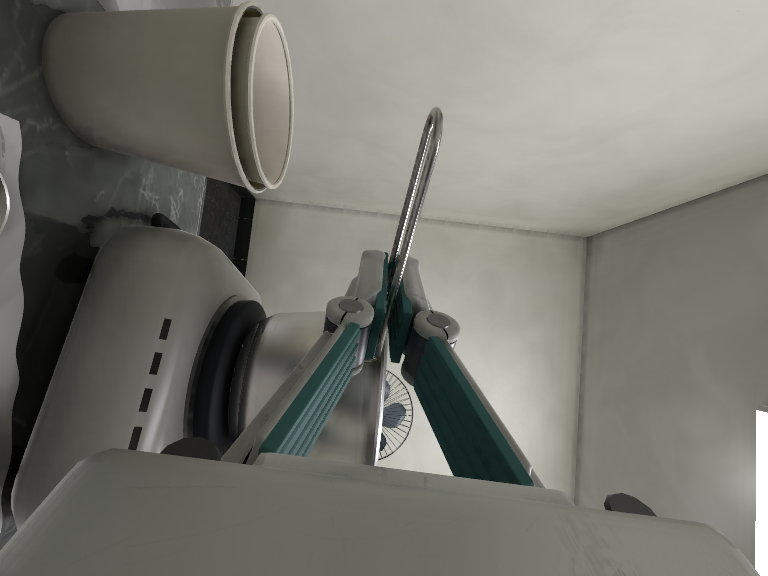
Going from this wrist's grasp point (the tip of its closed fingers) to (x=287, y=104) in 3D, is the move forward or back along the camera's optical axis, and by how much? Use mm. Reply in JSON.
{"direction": "forward", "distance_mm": 27}

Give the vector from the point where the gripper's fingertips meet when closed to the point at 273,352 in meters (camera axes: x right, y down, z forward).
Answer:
(-0.058, 0.033, 0.007)

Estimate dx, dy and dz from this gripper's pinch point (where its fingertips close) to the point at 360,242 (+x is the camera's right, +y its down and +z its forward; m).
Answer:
(-0.173, -0.332, 2.419)

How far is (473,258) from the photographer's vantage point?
263.9 centimetres

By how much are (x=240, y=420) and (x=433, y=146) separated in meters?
0.15

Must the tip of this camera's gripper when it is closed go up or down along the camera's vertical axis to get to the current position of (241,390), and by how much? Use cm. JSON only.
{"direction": "down", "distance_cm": 5.1}

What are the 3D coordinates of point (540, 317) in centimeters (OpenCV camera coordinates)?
(116.4, 22.0, 263.7)

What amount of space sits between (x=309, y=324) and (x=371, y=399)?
0.05 m

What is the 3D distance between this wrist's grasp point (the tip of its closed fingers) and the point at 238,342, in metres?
0.09

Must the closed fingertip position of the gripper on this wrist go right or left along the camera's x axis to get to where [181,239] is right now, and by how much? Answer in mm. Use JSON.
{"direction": "left", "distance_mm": 96}

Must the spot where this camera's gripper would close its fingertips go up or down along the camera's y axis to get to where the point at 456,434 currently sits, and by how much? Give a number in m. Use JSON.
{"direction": "down", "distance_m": 0.042}

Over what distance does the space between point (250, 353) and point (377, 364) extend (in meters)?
0.07

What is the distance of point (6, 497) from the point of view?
14.3 centimetres

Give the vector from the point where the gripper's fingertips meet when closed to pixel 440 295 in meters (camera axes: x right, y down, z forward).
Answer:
(0.413, 0.055, 2.427)

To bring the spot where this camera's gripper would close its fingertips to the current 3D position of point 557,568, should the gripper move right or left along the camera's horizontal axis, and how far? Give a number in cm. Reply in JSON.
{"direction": "right", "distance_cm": 2.0}

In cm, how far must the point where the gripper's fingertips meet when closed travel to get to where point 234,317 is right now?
8.4

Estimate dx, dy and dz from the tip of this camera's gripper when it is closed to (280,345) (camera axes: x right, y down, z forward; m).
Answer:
(-0.055, 0.030, 0.009)

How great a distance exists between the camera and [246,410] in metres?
0.17

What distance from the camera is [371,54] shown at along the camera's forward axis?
3.466ft

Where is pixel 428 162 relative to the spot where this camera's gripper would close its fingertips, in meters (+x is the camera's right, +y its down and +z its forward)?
(0.012, -0.039, -0.061)
